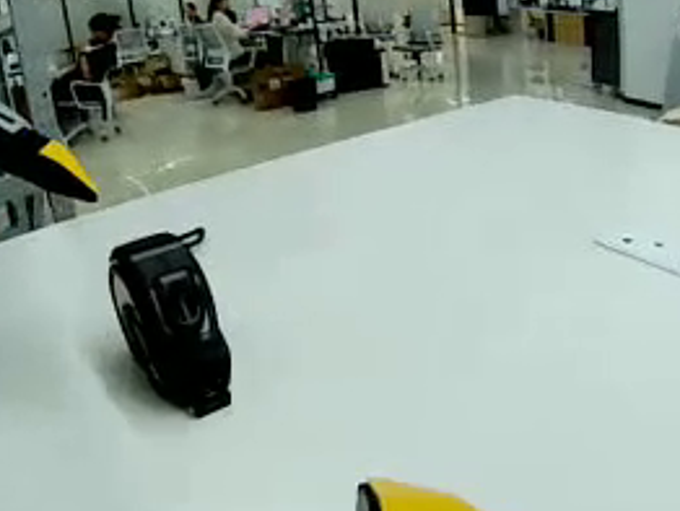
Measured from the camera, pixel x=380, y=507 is 0.095 metres away.
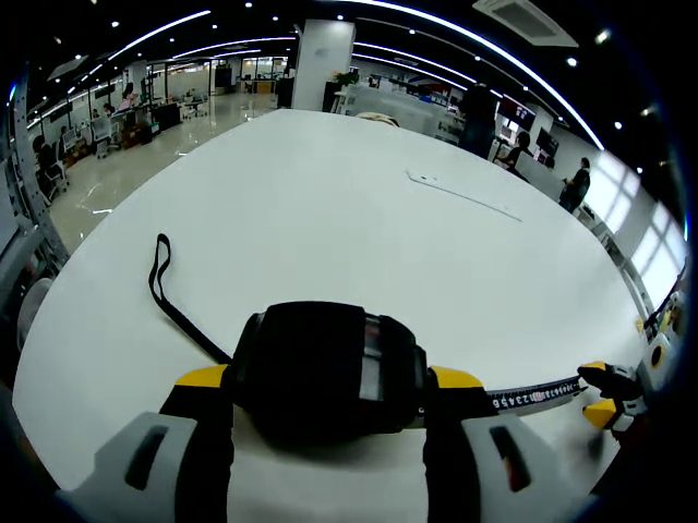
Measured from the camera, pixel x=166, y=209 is 0.224 metres away.
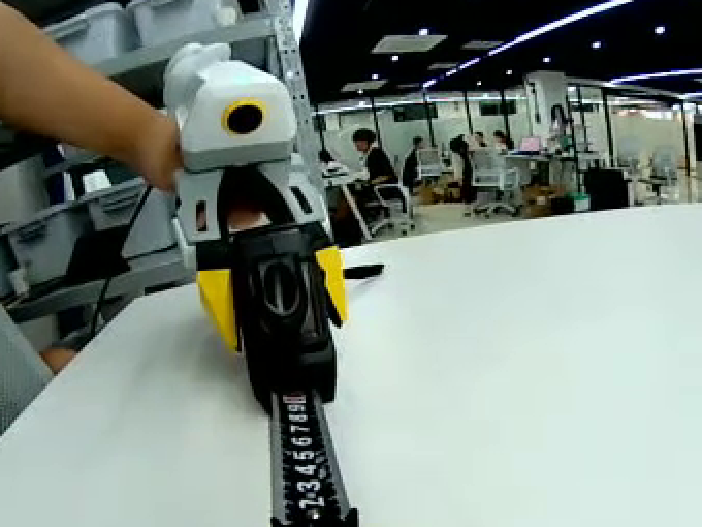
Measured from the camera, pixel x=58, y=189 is 2.213 metres away.
